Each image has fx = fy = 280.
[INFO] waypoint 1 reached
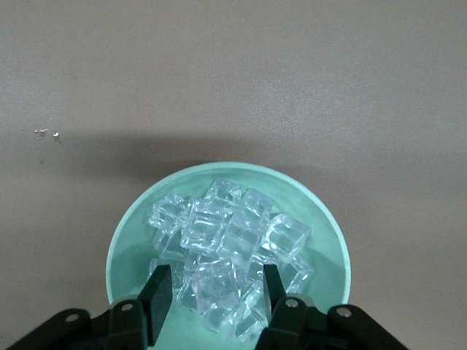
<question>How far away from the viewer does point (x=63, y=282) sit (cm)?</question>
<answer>around 21.1 cm</answer>
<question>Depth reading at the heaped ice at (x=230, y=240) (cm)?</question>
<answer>around 17.6 cm</answer>
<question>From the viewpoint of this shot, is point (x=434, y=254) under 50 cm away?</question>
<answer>yes</answer>
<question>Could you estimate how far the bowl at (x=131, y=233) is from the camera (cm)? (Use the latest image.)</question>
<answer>around 16.5 cm</answer>
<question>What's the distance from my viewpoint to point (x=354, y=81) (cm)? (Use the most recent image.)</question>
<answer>around 18.7 cm</answer>
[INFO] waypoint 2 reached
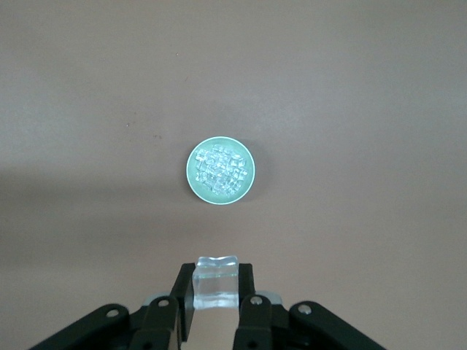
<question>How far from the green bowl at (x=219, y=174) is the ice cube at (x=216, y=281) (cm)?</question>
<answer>around 44.0 cm</answer>
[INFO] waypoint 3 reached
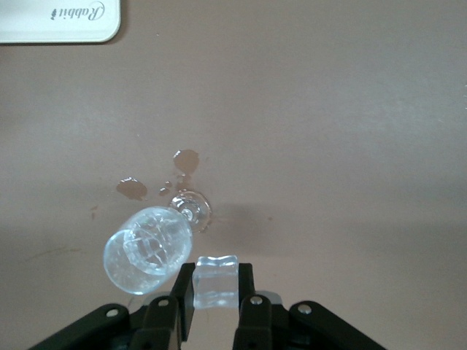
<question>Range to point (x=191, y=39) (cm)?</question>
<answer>around 42.5 cm</answer>
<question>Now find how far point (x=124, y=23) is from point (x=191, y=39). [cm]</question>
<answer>around 10.8 cm</answer>
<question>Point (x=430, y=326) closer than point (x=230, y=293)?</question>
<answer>no</answer>
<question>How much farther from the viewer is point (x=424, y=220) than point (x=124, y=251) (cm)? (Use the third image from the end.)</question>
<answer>around 3.5 cm</answer>
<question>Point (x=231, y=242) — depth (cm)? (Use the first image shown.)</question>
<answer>around 17.6 cm</answer>
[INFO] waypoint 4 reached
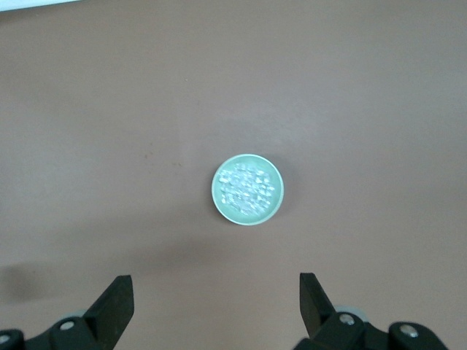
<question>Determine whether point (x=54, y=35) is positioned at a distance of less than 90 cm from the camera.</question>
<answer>yes</answer>
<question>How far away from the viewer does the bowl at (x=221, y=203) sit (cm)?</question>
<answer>around 55.2 cm</answer>
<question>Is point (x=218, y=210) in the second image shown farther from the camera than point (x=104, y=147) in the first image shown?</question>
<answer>yes</answer>
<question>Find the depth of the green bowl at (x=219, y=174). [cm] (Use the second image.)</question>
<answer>around 57.9 cm</answer>
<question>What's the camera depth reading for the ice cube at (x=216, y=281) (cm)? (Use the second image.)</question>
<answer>around 14.3 cm</answer>
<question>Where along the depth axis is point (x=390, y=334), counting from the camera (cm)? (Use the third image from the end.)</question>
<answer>around 66.0 cm</answer>
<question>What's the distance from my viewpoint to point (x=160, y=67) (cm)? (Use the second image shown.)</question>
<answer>around 57.4 cm</answer>
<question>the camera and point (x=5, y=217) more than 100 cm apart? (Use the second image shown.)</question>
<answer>no</answer>
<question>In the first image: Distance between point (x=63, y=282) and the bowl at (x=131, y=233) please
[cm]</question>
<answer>around 9.4 cm</answer>
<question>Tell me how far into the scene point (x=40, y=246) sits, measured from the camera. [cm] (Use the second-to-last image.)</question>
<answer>around 48.6 cm</answer>
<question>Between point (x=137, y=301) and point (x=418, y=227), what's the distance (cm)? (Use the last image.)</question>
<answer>around 61.3 cm</answer>
